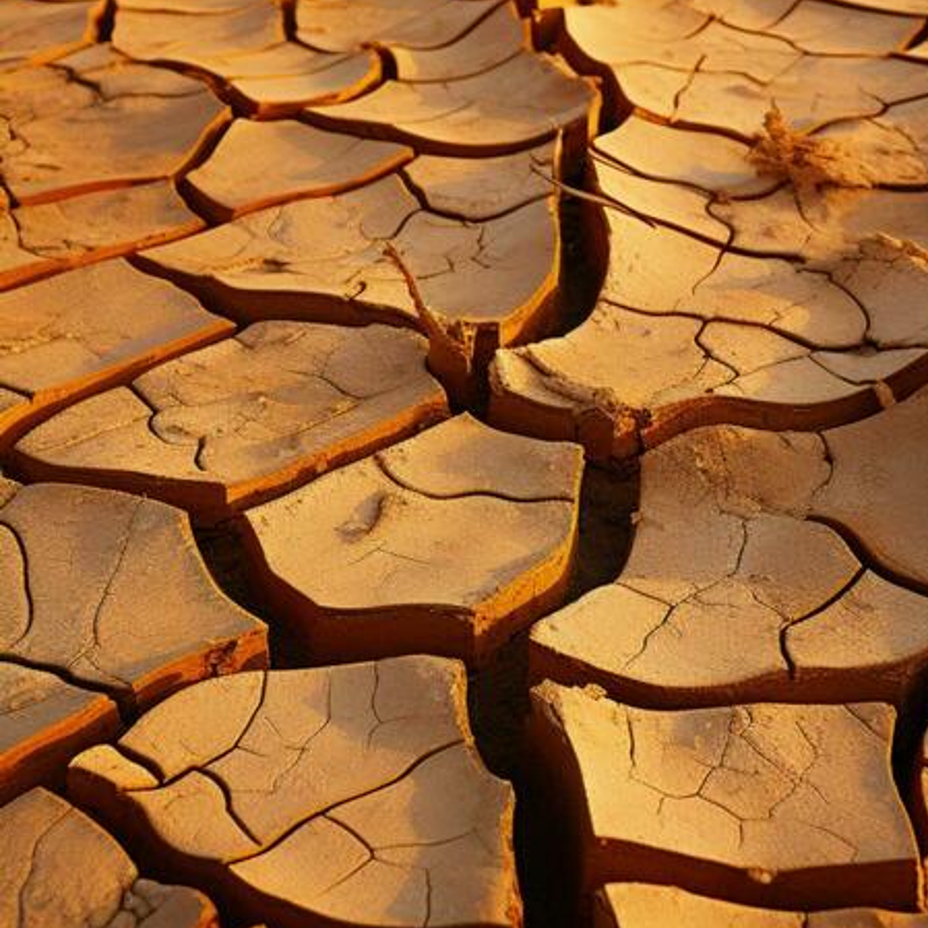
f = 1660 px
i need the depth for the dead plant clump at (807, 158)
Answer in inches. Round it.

Maybe 68 in.

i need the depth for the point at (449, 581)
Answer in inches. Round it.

Maybe 50 in.

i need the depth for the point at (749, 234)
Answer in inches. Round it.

Maybe 65 in.

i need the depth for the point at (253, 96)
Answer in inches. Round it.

Maybe 76 in.

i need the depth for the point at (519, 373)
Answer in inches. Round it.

Maybe 57 in.

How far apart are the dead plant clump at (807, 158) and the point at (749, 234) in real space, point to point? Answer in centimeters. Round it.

Somewhere around 12 cm.

